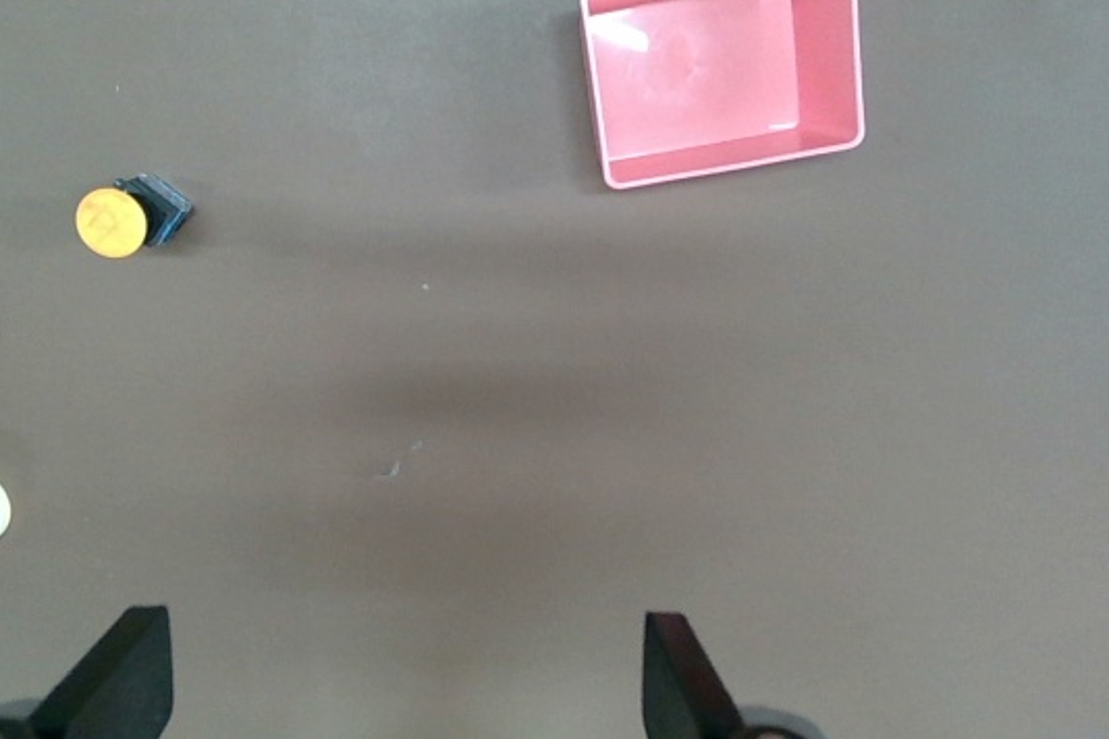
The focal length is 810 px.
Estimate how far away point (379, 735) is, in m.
0.637
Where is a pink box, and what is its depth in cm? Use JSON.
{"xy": [734, 162], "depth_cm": 45.4}
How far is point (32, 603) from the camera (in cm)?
60.6
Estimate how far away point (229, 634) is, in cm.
61.2
